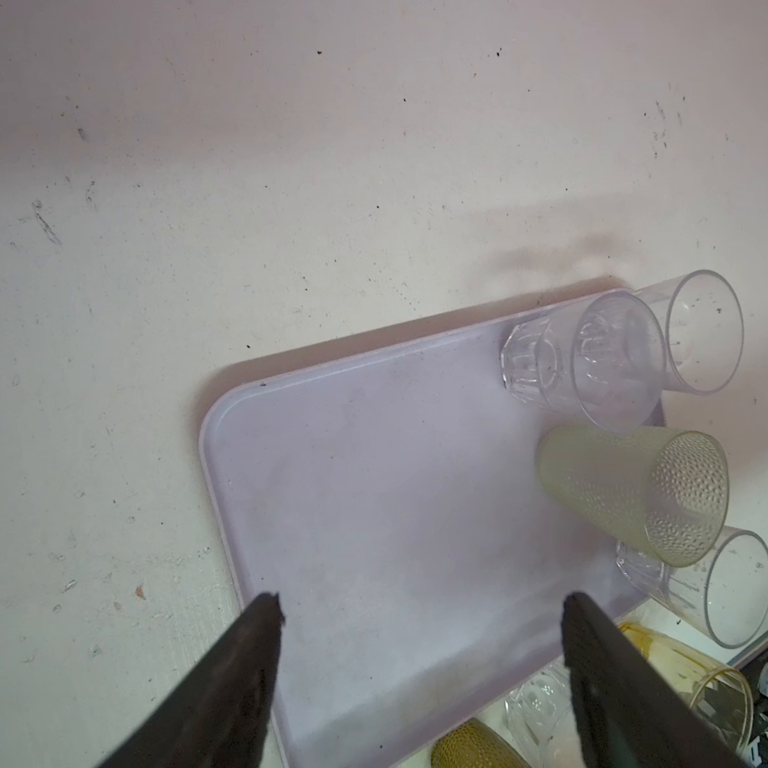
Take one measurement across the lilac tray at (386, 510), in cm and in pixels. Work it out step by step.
Real size ~ 27.1 cm
Opposite edges: (370, 352), (472, 715)
Apparent size = sqrt((472 - 370)**2 + (715 - 352)**2) = 377 px
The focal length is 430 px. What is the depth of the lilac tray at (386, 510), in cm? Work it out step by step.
Distance = focal length * real size / apparent size = 430 * 27.1 / 377 = 30.9 cm
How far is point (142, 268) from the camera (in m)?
0.247
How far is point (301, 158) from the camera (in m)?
0.281
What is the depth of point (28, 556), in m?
0.229
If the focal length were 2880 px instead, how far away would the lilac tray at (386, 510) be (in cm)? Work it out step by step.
Distance = focal length * real size / apparent size = 2880 * 27.1 / 377 = 207.0 cm
